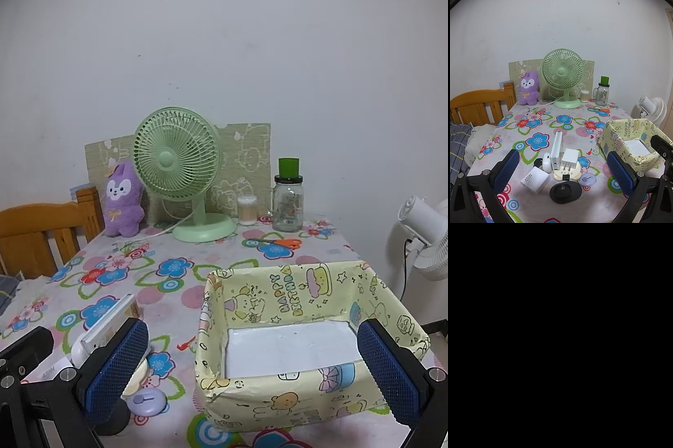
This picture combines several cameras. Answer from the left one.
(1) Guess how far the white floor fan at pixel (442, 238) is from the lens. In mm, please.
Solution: 527mm
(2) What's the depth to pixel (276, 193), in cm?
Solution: 62cm
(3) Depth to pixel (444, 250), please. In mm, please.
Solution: 501mm
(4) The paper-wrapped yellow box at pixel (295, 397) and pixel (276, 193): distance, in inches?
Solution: 21in
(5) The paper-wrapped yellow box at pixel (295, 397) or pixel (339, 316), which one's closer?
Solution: the paper-wrapped yellow box at pixel (295, 397)
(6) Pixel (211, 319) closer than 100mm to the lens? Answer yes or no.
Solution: no
